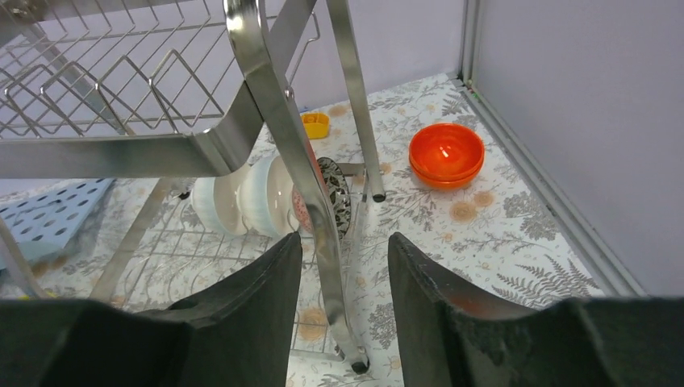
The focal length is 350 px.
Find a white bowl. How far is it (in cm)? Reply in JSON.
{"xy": [264, 201], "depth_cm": 44.2}
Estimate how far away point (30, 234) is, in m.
0.608
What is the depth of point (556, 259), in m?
0.468
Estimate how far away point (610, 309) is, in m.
0.033
